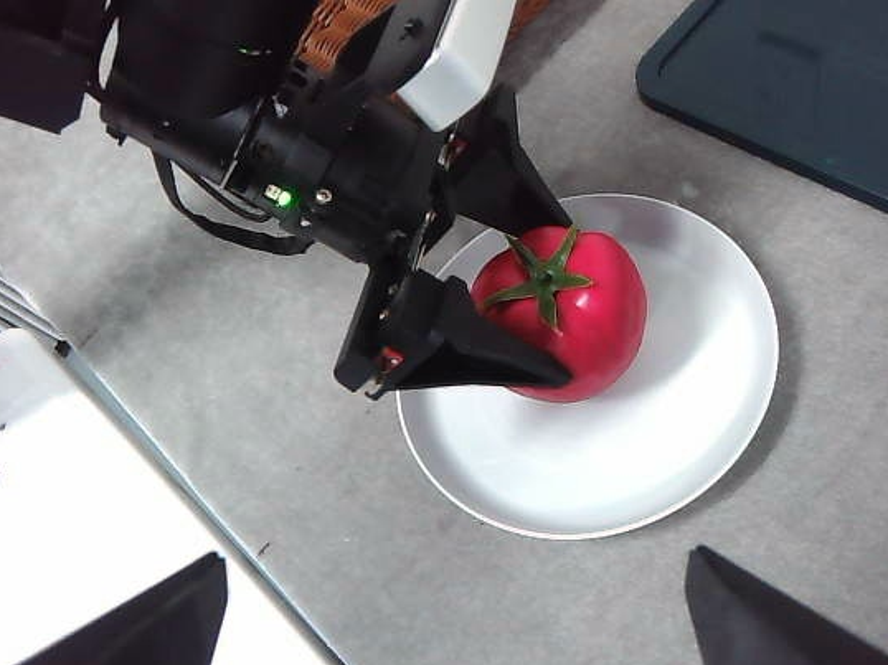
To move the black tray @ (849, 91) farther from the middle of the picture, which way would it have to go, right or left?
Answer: right
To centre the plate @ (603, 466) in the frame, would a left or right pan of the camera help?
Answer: right
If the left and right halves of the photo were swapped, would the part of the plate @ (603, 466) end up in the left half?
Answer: yes
